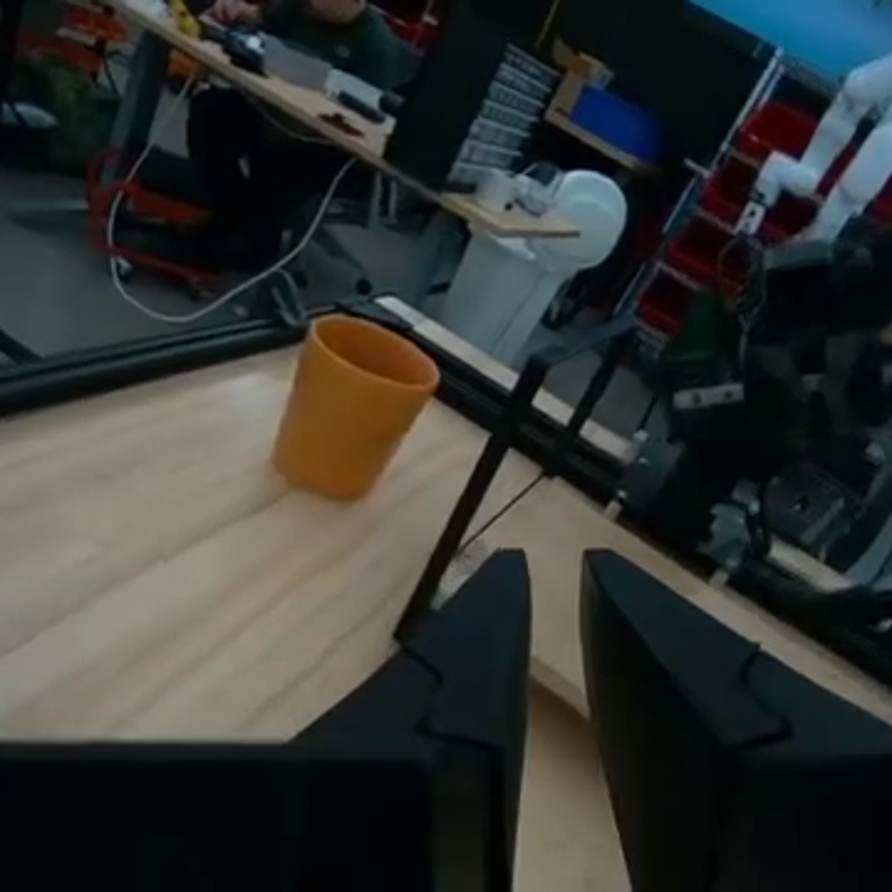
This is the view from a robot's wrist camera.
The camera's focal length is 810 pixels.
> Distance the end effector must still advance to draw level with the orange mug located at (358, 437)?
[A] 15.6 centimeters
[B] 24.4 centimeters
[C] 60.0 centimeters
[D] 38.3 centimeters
D
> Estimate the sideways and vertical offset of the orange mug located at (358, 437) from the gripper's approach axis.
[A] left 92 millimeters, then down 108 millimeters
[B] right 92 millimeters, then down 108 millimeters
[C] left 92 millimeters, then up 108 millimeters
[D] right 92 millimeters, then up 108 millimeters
A
